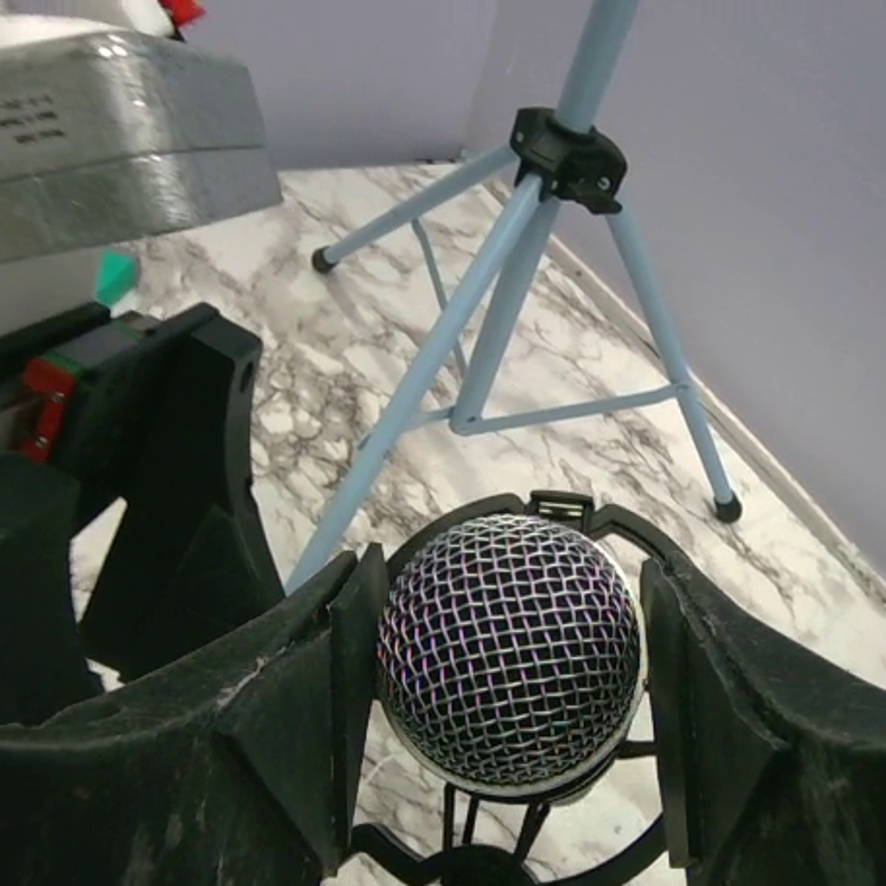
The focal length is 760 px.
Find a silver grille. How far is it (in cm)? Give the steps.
Location: (508, 640)
Edge pixels: (509, 514), (509, 795)
Span in the image = 795 − 514 = 281 px
Actual span ≈ 4.9 cm
Depth = focal length × actual span / span in the image = 760 × 4.9 / 281 = 13.3 cm
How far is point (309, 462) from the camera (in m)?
0.504
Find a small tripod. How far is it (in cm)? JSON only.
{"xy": [569, 163], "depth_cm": 35.8}
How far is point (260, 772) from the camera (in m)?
0.085
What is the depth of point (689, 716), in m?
0.111
